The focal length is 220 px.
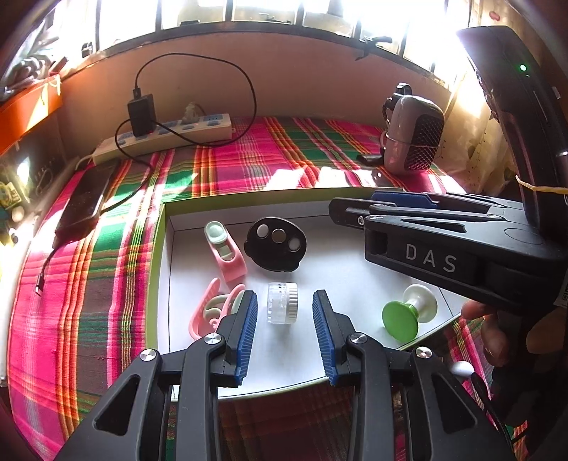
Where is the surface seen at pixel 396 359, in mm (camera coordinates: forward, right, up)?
(67, 43, -46)

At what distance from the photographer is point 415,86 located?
40.7cm

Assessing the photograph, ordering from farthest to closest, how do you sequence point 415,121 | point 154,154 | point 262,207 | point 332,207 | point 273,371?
1. point 154,154
2. point 415,121
3. point 262,207
4. point 332,207
5. point 273,371

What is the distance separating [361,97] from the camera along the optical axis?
1.393 feet

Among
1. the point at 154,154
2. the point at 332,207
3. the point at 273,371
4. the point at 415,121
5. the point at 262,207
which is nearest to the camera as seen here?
the point at 273,371

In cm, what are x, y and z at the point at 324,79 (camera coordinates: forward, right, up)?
(37.7, 8.9, 35.4)

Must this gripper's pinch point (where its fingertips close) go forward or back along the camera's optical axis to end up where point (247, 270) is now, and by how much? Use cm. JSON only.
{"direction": "forward", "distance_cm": 2.5}

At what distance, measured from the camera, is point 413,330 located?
118 mm

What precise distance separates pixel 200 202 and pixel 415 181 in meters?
0.327

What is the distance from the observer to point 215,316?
0.420 ft

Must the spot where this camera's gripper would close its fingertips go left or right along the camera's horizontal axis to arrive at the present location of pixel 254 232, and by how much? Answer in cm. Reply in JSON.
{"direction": "left", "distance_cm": 2.3}

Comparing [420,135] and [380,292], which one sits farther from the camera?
[420,135]

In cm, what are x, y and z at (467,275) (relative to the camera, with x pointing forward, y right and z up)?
(4.9, 5.6, -1.1)

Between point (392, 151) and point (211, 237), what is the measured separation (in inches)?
11.01

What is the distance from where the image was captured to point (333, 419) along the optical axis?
103mm

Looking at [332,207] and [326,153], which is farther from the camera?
[326,153]

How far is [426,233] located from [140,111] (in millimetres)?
395

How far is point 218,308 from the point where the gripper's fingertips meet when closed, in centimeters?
4.2

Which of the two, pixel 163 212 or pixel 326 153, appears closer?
pixel 163 212

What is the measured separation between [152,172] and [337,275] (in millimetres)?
266

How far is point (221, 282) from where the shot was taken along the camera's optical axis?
0.521 feet

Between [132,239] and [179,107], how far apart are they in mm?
324

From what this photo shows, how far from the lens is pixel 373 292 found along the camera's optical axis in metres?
0.166

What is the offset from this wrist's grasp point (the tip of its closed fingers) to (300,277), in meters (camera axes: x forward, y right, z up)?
(0.039, 0.013, 0.007)

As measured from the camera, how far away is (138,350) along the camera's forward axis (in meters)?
0.115

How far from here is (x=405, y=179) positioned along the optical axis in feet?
0.998

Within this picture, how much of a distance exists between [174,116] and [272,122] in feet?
0.678
